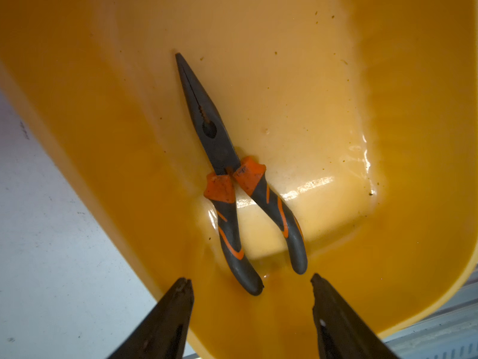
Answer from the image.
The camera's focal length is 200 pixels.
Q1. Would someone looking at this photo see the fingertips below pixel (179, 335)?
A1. No

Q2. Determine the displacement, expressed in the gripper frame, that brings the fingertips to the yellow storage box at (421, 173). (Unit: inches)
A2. Right by 4 inches, then up by 1 inch, then forward by 2 inches

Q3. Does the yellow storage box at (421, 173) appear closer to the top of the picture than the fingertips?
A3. Yes

